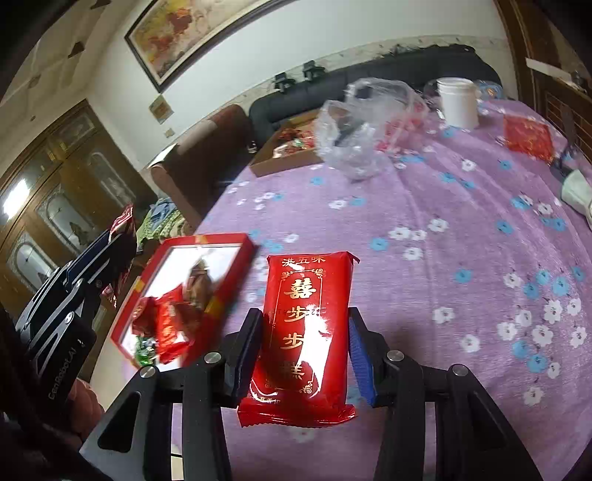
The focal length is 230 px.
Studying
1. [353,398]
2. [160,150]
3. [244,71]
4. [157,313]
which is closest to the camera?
[353,398]

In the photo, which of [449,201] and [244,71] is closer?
[449,201]

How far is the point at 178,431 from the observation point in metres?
0.18

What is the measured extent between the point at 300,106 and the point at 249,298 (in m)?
1.49

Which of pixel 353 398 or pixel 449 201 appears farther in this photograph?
pixel 449 201

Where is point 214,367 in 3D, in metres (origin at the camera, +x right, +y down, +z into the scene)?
(-0.030, 0.039, 0.068)

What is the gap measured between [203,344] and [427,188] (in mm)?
368

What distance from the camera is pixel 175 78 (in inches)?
57.28

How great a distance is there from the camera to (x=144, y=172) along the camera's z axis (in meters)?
2.60

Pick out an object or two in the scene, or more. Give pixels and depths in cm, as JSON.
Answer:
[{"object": "red cake packet", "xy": [305, 326], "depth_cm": 10.9}, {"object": "purple floral tablecloth", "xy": [425, 207], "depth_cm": 26.4}]

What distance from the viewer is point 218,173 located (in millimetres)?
1488

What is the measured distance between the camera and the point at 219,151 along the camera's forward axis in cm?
147.2

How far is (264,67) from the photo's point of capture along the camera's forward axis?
1.33 metres

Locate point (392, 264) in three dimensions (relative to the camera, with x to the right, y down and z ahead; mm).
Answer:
(99, 11, 235)

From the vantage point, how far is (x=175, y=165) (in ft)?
3.84

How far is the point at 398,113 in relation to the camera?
34.1 cm

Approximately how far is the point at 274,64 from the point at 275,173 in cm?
152.0

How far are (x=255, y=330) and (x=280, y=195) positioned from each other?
0.37m
